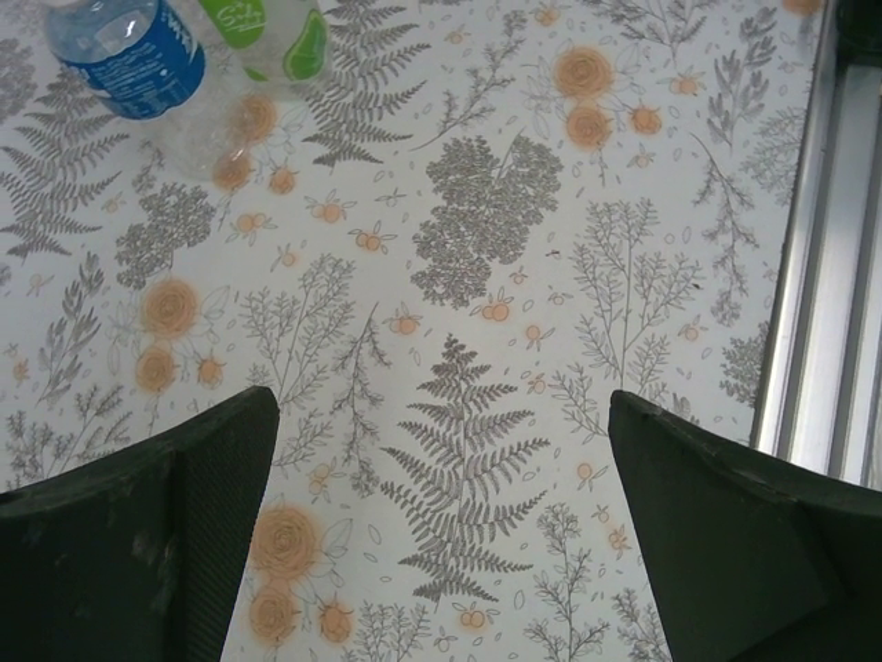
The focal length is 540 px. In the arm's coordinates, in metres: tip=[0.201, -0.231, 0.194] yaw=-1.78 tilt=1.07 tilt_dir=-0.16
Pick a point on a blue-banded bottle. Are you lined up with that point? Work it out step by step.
Blue-banded bottle: at (131, 57)
Spot straight below the gripper: (474, 421)
Error right in the image ≈ -0.166 m
Error up in the image ≈ 0.180 m
Image right, in the arm's axes = (cos(yaw), sin(yaw)) = (cos(-1.78), sin(-1.78)) = (-0.208, -0.978)
Image up, in the arm's axes = (-sin(yaw), cos(yaw)) = (0.978, -0.208)
Move = error right × image right + error up × image up = -0.166 × (-0.208, -0.978) + 0.180 × (0.978, -0.208) = (0.211, 0.125) m
Target = tip + move = (0.201, -0.231) + (0.211, 0.125) = (0.412, -0.106) m
Distance to move = √(0.211² + 0.125²) = 0.245 m
Lined up (within 0.02 m)? 0.245 ≥ 0.02, so no
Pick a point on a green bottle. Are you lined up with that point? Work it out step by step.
Green bottle: at (269, 28)
Spot straight below the gripper: (474, 421)
Error right in the image ≈ -0.122 m
Error up in the image ≈ 0.241 m
Image right, in the arm's axes = (cos(yaw), sin(yaw)) = (cos(-1.78), sin(-1.78)) = (-0.208, -0.978)
Image up, in the arm's axes = (-sin(yaw), cos(yaw)) = (0.978, -0.208)
Move = error right × image right + error up × image up = -0.122 × (-0.208, -0.978) + 0.241 × (0.978, -0.208) = (0.261, 0.069) m
Target = tip + move = (0.201, -0.231) + (0.261, 0.069) = (0.462, -0.162) m
Distance to move = √(0.261² + 0.069²) = 0.270 m
Lined up (within 0.02 m)? 0.270 ≥ 0.02, so no
